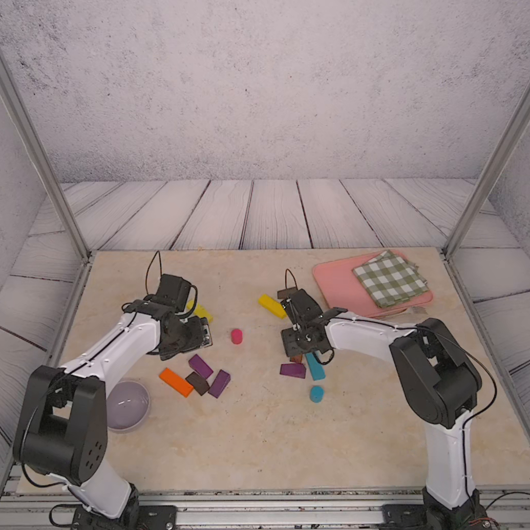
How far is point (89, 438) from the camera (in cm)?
46.0
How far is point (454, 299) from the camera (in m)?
1.114
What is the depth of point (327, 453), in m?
0.839
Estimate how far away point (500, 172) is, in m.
1.024
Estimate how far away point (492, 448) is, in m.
0.842
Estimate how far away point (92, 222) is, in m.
1.187
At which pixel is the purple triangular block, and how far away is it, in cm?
(198, 365), 97.3 cm
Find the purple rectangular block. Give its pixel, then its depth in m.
(221, 382), 0.936 m
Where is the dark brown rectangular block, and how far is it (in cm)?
(199, 384), 93.2 cm
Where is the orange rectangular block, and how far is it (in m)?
(168, 375), 0.960 m
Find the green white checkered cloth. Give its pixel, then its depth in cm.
(391, 280), 113.9 cm
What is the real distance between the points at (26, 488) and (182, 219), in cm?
76.8
